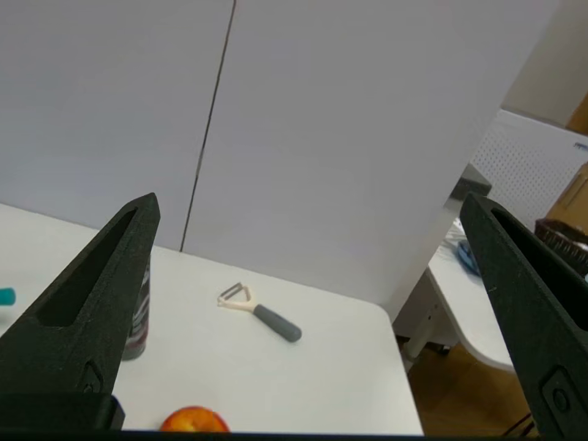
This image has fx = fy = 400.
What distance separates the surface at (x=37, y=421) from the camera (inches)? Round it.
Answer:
2
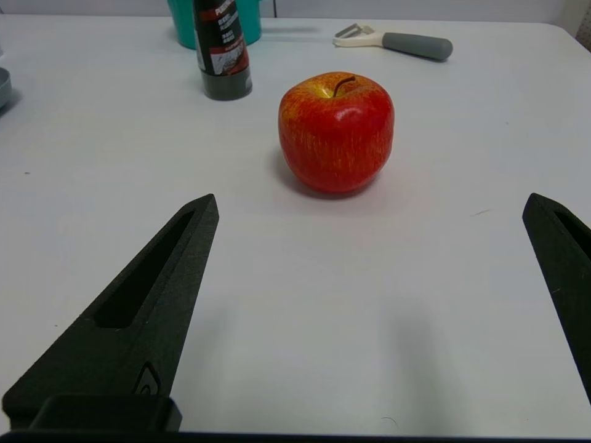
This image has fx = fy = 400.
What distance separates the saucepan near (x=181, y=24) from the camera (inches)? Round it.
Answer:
19
